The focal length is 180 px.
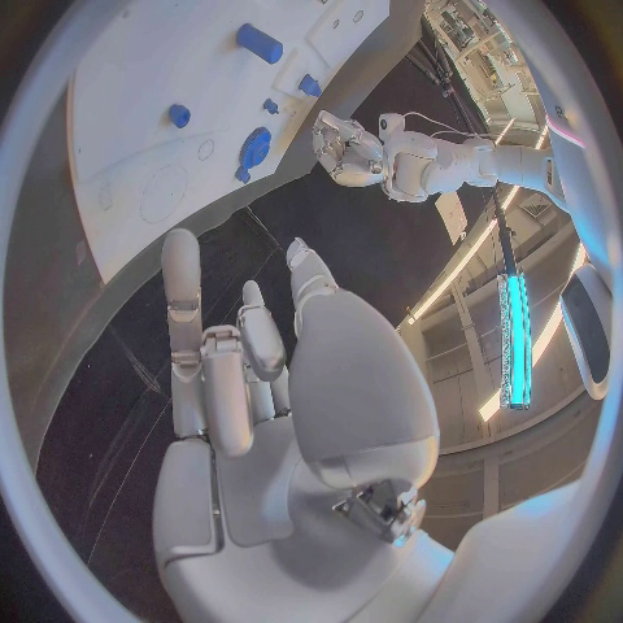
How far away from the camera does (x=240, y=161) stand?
8.79 inches

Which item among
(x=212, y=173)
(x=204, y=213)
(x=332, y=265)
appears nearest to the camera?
(x=212, y=173)

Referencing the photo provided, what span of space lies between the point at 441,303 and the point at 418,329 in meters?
0.498

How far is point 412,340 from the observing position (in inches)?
80.36

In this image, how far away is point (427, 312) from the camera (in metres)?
2.130

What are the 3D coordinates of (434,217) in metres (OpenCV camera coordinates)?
(0.843, -0.495, 0.907)

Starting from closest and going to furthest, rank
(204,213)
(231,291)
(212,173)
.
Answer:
(212,173) < (204,213) < (231,291)

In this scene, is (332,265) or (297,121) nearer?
(297,121)

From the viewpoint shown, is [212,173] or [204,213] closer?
[212,173]

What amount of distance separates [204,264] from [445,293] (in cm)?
279.2

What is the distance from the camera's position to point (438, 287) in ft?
6.241

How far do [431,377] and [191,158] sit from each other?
2.902 meters

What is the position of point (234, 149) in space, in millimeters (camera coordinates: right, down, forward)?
(-101, -182, 194)

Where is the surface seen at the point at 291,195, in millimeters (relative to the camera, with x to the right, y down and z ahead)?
(-83, -524, 903)

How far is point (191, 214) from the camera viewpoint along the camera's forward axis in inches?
8.31

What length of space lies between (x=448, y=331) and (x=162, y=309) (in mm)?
3031

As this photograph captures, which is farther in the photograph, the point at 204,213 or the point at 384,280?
the point at 384,280

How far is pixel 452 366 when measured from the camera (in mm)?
1981

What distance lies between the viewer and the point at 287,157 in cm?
38.7

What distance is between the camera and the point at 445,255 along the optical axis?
3.209 feet

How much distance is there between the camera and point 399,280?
106.1cm

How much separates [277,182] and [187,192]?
14.20 inches

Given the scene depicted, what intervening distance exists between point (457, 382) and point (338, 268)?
7.845 ft
